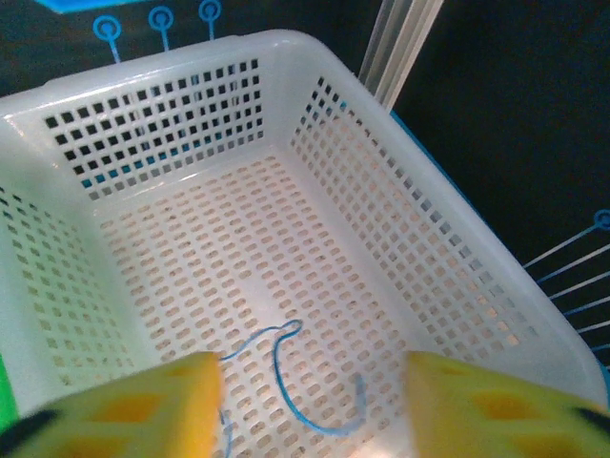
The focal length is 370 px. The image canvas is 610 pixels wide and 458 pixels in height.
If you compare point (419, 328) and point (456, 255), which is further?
point (419, 328)

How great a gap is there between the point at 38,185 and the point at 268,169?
185mm

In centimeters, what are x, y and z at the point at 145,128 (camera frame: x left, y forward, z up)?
(12.6, 29.1, 8.2)

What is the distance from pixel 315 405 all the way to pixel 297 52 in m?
0.277

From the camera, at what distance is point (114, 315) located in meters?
0.271

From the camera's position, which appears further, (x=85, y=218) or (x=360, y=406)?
(x=85, y=218)

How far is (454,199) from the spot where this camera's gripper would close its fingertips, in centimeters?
19.5

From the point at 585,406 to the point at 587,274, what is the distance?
0.321m

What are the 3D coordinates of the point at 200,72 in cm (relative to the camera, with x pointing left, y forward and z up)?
(8.2, 28.7, 12.3)

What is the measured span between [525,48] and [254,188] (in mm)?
253

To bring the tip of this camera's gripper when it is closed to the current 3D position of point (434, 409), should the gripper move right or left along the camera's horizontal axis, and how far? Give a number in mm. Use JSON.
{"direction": "right", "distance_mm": 24}

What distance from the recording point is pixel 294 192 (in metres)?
0.356

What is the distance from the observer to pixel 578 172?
297 millimetres

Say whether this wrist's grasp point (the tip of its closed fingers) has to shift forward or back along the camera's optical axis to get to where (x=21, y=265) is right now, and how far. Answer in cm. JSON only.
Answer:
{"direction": "forward", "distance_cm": 10.6}

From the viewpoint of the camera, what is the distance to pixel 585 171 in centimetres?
29.1

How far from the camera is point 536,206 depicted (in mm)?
340

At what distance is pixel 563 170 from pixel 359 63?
0.758ft

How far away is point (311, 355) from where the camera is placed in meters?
0.289

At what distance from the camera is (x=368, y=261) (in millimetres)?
326

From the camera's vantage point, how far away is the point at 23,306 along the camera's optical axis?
0.596 ft

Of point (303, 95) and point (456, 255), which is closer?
point (456, 255)

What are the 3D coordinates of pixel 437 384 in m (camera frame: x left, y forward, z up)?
(-0.026, 0.073, -0.030)

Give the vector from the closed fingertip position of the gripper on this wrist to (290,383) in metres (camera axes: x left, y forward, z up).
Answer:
(0.013, 0.184, -0.077)

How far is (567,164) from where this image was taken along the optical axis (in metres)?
0.301

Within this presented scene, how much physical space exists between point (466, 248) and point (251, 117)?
0.215m
